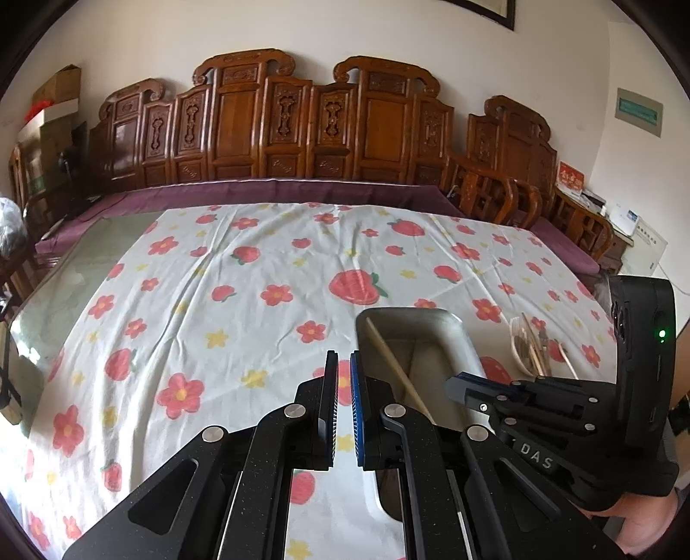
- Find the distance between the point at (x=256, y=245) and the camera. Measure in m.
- 0.445 metres
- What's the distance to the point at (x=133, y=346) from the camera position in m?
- 0.252 metres
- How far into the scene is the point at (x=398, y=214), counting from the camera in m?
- 0.612 metres
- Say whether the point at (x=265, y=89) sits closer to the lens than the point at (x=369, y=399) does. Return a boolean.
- false
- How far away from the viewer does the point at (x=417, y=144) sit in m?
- 1.096 metres
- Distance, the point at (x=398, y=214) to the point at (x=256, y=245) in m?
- 0.348 metres
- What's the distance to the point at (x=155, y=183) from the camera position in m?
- 1.038 metres
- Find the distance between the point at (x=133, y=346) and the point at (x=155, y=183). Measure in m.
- 1.249 metres
